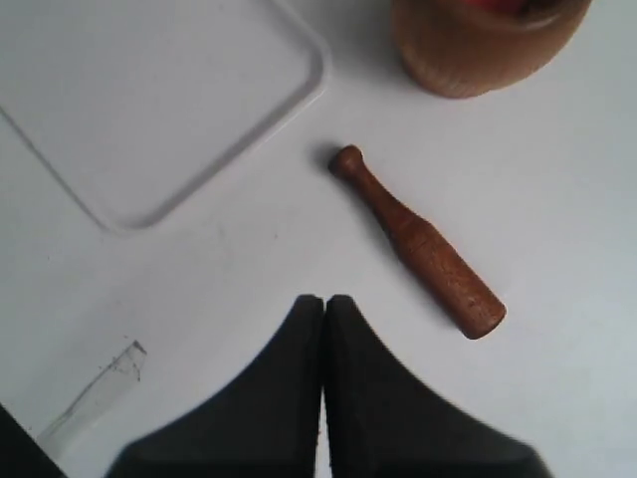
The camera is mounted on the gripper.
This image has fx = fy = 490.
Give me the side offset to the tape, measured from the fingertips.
14.6 cm to the left
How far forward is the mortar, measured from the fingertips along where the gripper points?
14.9 cm
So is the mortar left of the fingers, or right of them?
Right
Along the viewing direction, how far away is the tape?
32.6 cm
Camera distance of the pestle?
29.6 cm
